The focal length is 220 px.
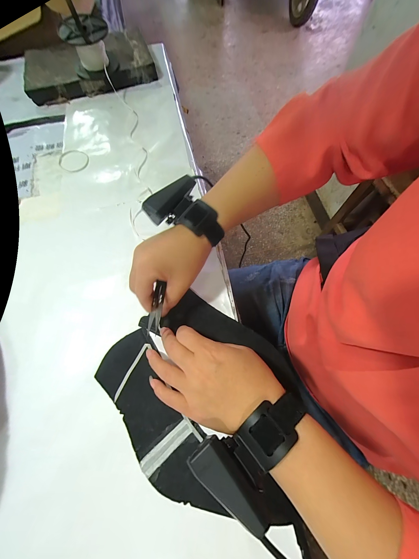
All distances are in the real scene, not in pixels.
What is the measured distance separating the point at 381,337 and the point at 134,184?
0.407 metres

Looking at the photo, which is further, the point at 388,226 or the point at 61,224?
the point at 61,224

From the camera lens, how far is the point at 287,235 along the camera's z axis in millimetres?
1151

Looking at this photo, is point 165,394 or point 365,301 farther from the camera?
point 165,394

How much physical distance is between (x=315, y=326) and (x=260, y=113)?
1.334m

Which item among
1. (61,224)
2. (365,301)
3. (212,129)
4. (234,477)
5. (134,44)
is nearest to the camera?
(234,477)

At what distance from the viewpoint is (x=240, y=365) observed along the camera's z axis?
208 millimetres

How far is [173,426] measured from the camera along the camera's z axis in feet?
0.796

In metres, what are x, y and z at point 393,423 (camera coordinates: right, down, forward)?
(0.152, 0.119, 0.182)

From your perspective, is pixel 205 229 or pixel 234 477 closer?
pixel 234 477

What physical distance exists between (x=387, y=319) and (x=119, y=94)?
622 millimetres

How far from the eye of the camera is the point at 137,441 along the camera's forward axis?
9.36 inches

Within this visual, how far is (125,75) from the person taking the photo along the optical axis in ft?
1.580

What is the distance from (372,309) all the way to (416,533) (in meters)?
0.150

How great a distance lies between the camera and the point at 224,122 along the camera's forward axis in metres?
1.279

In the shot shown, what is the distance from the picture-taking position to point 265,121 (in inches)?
48.37

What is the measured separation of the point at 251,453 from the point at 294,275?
0.314 m

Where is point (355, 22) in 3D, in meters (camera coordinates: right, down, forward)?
(0.827, -1.460, 1.251)

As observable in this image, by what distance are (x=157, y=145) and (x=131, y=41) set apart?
1.003 feet

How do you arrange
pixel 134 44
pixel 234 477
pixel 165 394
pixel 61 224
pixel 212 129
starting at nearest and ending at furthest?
pixel 234 477, pixel 165 394, pixel 61 224, pixel 134 44, pixel 212 129

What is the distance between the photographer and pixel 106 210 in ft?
1.220

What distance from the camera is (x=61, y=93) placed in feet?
1.559

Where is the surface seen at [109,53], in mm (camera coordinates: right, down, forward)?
(-219, -496, 483)
